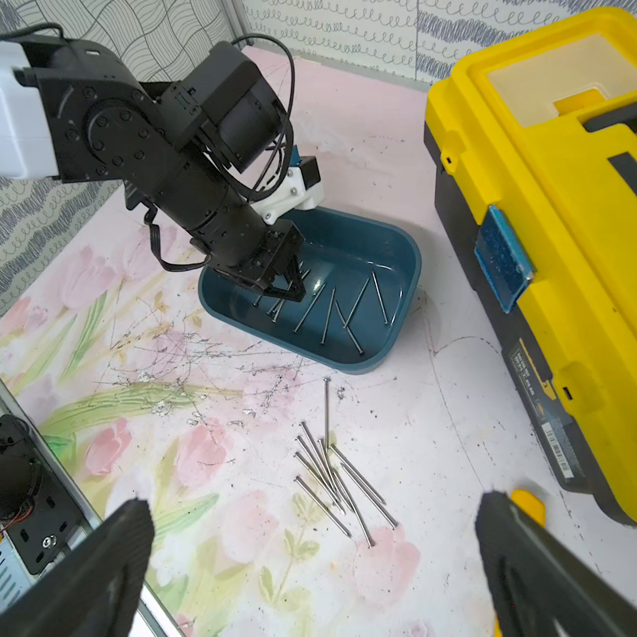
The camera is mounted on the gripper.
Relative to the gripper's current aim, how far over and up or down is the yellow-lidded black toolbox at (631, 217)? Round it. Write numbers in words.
Right twenty centimetres / up four centimetres.

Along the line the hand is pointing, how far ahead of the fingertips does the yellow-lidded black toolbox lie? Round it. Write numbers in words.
Sixteen centimetres.

